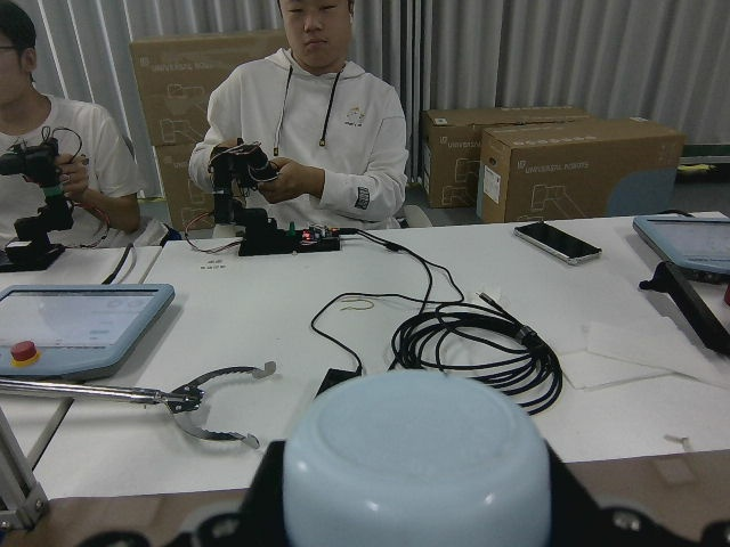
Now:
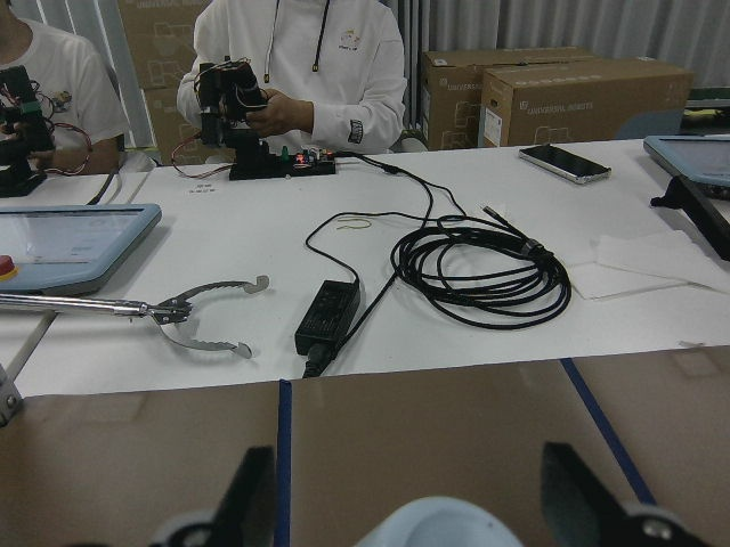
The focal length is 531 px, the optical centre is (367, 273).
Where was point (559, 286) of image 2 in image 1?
[551, 375]
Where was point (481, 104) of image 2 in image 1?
[481, 161]
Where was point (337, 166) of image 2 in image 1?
[341, 243]
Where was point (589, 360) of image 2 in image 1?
[577, 466]
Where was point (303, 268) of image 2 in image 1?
[309, 352]
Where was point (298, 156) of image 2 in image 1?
[304, 233]
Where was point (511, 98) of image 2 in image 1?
[509, 157]
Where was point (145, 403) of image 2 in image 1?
[162, 508]
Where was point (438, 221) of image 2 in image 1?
[437, 307]
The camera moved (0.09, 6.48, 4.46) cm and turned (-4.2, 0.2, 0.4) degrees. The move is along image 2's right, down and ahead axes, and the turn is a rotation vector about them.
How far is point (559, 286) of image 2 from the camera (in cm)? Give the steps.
In image 1: (551, 375)
Lens distortion: small
Without the rotation = (551, 375) rotated by (4.2, -0.2, -0.4) degrees = (547, 334)
Disparity in y = 334 − 286 = 48 px
Pixels from centre = 334 − 273 = 61 px
Depth = (focal length × move down − pixels from centre × move ahead) / disparity = (531 × 6.48 − 61 × 4.46) / 48 = (3440.88 − 272.06) / 48 = 3168.82 / 48 = 66.0 cm
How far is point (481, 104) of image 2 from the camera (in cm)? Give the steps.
In image 1: (481, 161)
Lens distortion: small
Without the rotation = (481, 161) rotated by (4.2, -0.2, -0.4) degrees = (480, 119)
Disparity in y = 119 − 104 = 15 px
Pixels from centre = 119 − 273 = -154 px
Depth = (focal length × move down − pixels from centre × move ahead) / disparity = (531 × 6.48 − (-154) × 4.46) / 15 = (3440.88 − (-686.84)) / 15 = 4127.72 / 15 = 275.2 cm
